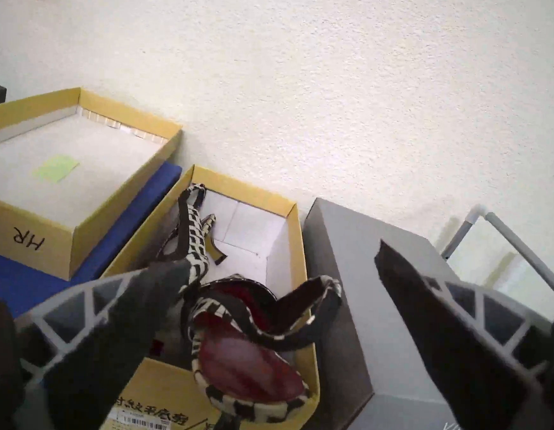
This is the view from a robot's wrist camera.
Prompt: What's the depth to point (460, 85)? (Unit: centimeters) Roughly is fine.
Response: It's roughly 38 centimeters from the lens.

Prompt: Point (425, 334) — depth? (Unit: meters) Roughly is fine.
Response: Estimated at 0.09 meters.

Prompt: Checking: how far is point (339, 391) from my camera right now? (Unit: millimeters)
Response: Close to 197 millimeters.

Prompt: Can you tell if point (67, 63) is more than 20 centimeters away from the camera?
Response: yes

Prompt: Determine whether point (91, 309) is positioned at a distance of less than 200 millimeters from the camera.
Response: yes

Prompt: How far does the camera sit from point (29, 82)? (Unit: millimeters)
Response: Its depth is about 386 millimeters.

